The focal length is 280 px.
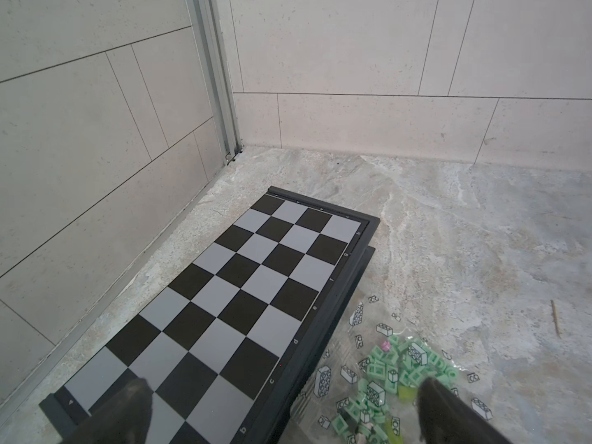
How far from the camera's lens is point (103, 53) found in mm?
295

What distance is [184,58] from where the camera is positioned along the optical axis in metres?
0.401

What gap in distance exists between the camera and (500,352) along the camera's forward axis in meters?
0.206

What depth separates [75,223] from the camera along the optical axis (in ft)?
0.924

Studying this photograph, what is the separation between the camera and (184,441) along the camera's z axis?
139mm

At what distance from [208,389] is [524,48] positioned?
0.465m

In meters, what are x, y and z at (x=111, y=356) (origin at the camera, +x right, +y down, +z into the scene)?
(-0.123, 0.083, 0.174)

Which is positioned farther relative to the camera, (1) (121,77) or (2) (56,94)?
(1) (121,77)

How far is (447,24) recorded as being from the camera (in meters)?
0.353

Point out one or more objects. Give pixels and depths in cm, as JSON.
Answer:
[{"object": "folded chessboard", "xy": [244, 296], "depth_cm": 20.5}]

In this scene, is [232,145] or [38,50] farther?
[232,145]

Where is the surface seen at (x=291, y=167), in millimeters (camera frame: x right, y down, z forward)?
(-10, -74, 419)

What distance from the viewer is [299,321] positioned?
0.188 m

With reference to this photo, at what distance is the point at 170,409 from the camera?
0.150 meters

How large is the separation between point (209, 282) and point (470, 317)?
211mm

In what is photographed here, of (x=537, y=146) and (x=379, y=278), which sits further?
(x=537, y=146)

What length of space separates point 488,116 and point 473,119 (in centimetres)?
1.7

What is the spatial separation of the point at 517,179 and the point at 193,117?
459mm
